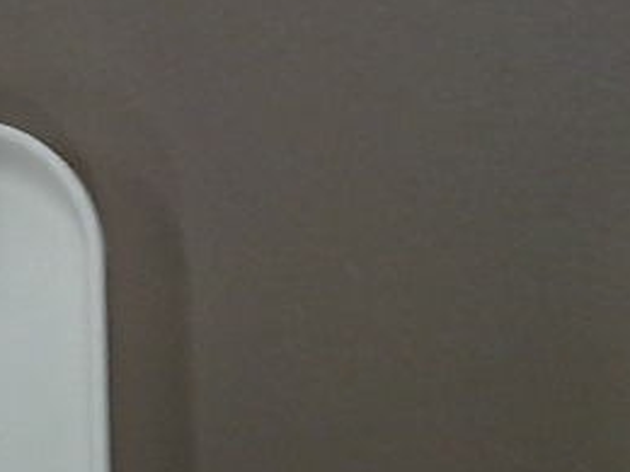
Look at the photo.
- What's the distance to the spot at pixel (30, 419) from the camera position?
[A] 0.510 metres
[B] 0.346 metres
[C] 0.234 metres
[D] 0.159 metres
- C
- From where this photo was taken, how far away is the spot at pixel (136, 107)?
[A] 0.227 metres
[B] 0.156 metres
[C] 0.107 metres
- A
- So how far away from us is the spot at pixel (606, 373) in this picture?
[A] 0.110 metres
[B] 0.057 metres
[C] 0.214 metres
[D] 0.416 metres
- C
